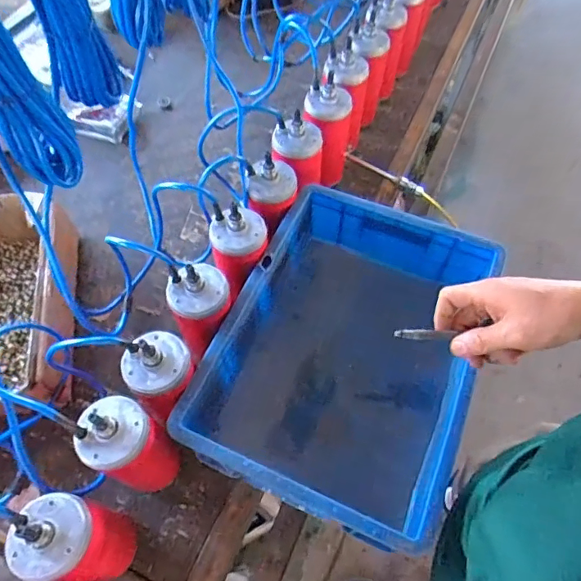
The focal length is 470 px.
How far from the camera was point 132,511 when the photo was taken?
0.60m

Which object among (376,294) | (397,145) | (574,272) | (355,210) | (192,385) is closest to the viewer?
(192,385)

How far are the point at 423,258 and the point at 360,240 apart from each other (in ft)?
0.32

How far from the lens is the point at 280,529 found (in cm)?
58.9

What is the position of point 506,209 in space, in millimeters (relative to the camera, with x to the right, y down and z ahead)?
(895, -333, 1934)

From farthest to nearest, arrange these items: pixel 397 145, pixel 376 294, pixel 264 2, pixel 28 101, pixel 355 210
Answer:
pixel 264 2
pixel 397 145
pixel 376 294
pixel 355 210
pixel 28 101

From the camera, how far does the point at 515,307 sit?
0.43 metres

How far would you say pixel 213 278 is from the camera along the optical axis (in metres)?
0.58

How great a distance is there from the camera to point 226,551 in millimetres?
578

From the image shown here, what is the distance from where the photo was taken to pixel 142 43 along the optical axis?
0.55 metres

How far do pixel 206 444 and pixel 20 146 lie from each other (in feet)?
1.14

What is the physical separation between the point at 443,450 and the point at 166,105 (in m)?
0.84

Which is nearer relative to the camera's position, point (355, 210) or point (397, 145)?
point (355, 210)

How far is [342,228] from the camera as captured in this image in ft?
2.36

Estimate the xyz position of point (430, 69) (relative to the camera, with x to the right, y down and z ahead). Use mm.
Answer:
(306, -486, 1027)

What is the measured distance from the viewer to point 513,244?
2030mm

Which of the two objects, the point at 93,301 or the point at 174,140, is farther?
the point at 174,140

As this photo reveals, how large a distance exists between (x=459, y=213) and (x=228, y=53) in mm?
1145

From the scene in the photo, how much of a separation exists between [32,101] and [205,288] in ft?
0.85

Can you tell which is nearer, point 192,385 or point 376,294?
point 192,385

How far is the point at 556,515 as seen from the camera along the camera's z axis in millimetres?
334

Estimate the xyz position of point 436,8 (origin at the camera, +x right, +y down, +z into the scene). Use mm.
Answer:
(354, -682, 1133)

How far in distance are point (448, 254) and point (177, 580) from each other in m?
0.55
